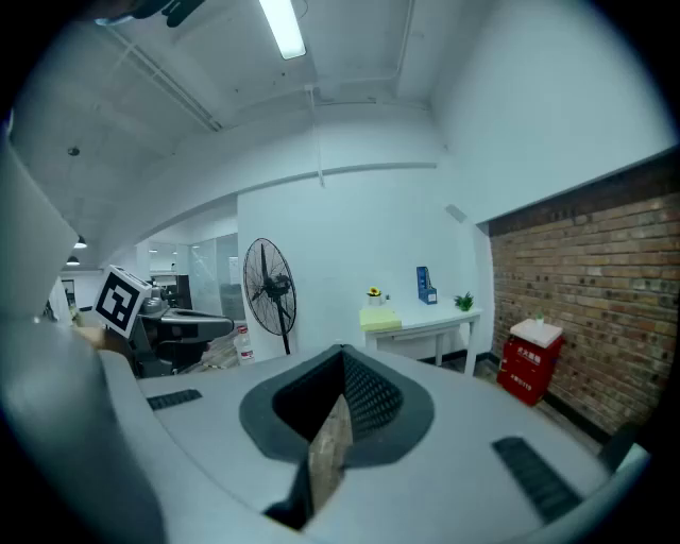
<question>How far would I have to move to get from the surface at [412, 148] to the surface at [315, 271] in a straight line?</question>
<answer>approx. 1.64 meters</answer>
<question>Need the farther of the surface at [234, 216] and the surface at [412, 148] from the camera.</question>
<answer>the surface at [234, 216]</answer>
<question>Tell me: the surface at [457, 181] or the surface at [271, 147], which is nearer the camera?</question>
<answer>the surface at [457, 181]</answer>
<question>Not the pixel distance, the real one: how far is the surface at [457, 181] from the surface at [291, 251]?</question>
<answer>approx. 1.78 meters</answer>
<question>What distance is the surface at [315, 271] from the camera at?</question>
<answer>approx. 1.53 meters</answer>
